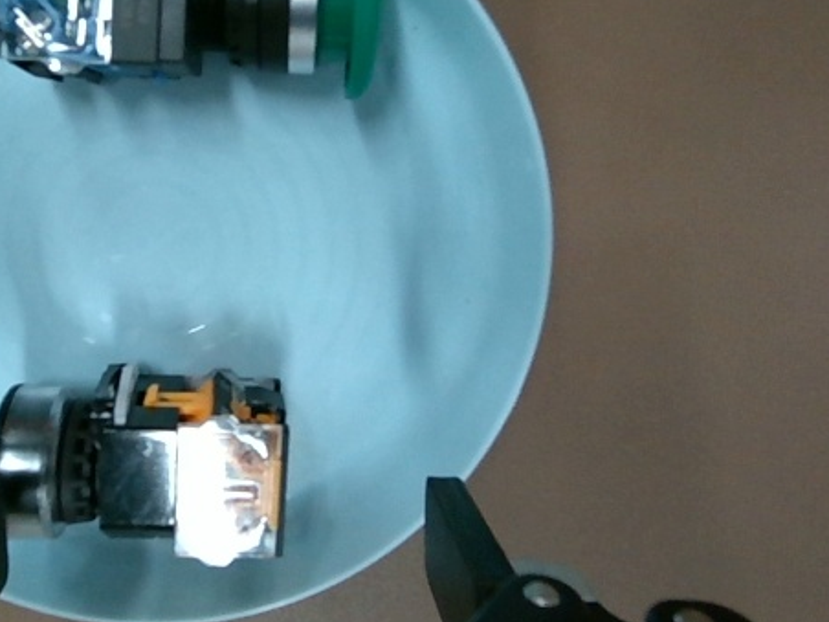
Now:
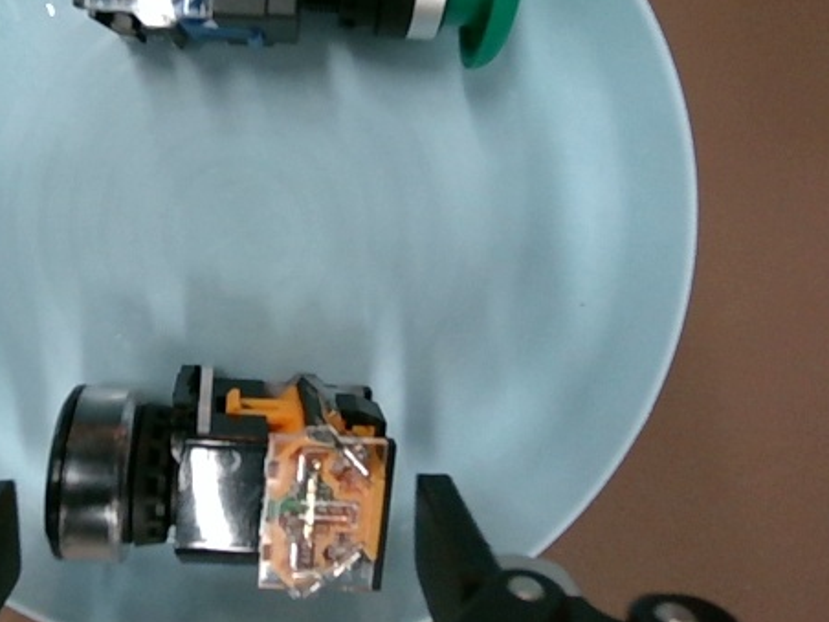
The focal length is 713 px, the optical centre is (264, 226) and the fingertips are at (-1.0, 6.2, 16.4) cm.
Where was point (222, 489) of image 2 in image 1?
[140, 472]
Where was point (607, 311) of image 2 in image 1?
[485, 305]
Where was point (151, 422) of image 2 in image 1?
[78, 416]
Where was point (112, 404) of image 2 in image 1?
[43, 400]
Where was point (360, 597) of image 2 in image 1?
[267, 563]
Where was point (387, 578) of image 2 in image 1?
[290, 546]
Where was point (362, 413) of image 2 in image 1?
[265, 403]
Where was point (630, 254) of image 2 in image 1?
[501, 254]
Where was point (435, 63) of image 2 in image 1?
[326, 91]
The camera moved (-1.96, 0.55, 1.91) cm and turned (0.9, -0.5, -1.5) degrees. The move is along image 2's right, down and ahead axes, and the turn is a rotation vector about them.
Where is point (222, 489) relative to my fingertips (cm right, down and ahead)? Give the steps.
Match in image 1: (140, 472)
Lens distortion: small
Without the rotation = (140, 472) rotated by (-0.9, 0.5, 1.5) degrees = (139, 481)
Shift in x = 139 - 222 = -83 px
Pixels from centre = 139 - 264 = -125 px
Depth = (focal length * move right - pixels from centre * move ahead) / shift = (713 * (-1.96) - (-125) * 1.91) / (-83) = (-1397.48 - (-238.75)) / (-83) = -1158.73 / (-83) = 14.0 cm
Right of the camera = (x - centre x) * depth / focal length = (222 - 264) * 14.0 / 713 = -0.8 cm
Down from the camera = (y - centre y) * depth / focal length = (489 - 226) * 14.0 / 713 = 5.2 cm
From the fingertips = (right, down, depth) - fingertips = (-0.8, 5.2, 14.0) - (-1.0, 6.2, 16.4) = (0.2, -1.0, -2.4) cm
Between the fingers? maybe
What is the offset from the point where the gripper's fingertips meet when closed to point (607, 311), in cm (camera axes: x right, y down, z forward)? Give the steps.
Match in image 1: (485, 305)
Lens distortion: small
Without the rotation = (485, 305) rotated by (-0.9, 0.5, 1.5) degrees = (490, 322)
Shift in x = 490 - 607 = -117 px
Pixels from centre = 490 - 264 = 226 px
Depth = (focal length * move right - pixels from centre * move ahead) / shift = (713 * (-1.96) - 226 * 1.91) / (-117) = (-1397.48 - 431.66) / (-117) = -1829.14 / (-117) = 15.6 cm
Right of the camera = (x - centre x) * depth / focal length = (607 - 264) * 15.6 / 713 = 7.5 cm
Down from the camera = (y - centre y) * depth / focal length = (311 - 226) * 15.6 / 713 = 1.9 cm
From the fingertips = (right, down, depth) - fingertips = (7.5, 1.9, 15.6) - (-1.0, 6.2, 16.4) = (8.5, -4.3, -0.8) cm
Between the fingers? no
